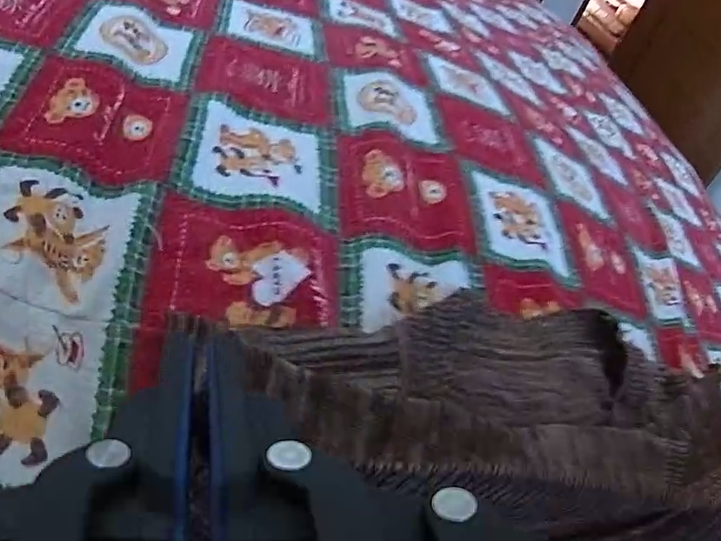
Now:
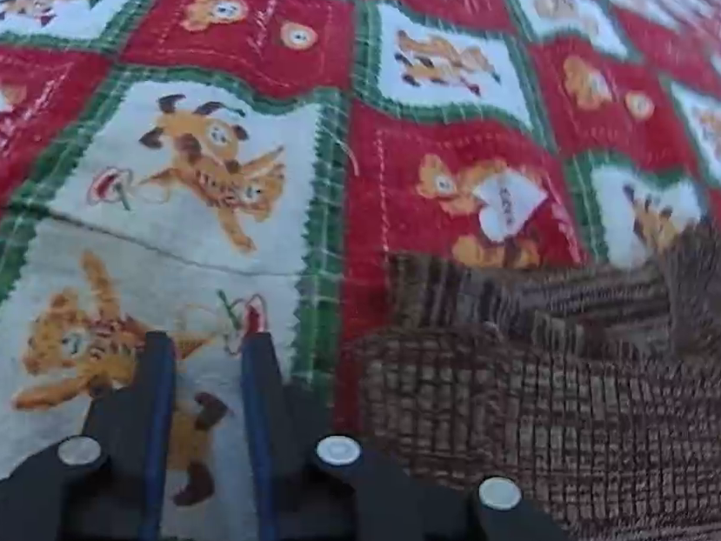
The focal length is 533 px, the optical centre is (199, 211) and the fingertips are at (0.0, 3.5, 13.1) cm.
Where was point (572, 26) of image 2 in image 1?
[385, 119]
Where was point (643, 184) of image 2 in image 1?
[412, 261]
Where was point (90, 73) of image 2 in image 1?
out of view
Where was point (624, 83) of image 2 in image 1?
[421, 171]
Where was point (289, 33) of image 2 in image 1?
[130, 124]
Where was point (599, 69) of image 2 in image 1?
[398, 160]
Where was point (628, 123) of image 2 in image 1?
[414, 208]
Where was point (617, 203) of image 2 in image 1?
[379, 278]
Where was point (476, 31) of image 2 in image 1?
[293, 124]
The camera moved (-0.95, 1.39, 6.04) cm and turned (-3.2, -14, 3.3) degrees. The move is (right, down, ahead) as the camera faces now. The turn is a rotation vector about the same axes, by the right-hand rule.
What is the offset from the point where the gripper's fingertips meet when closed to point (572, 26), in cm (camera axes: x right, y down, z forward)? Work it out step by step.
Match in image 1: (385, 119)
Lens distortion: too large to triangulate
Depth ≈ 22.8 cm
Right of the camera ≈ 20.7 cm
Down from the camera ≈ -10.2 cm
Offset = (right, down, depth) - fingertips = (20.7, -10.2, 22.8) - (0.0, 3.5, 13.1) = (20.7, -13.7, 9.7) cm
Between the fingers? no
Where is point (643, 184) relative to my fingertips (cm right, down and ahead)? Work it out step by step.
Match in image 1: (412, 261)
Lens distortion: too large to triangulate
Depth ≈ 14.9 cm
Right of the camera ≈ 16.8 cm
Down from the camera ≈ -1.0 cm
Offset = (right, down, depth) - fingertips = (16.8, -1.0, 14.9) - (0.0, 3.5, 13.1) = (16.8, -4.5, 1.8) cm
Between the fingers? no
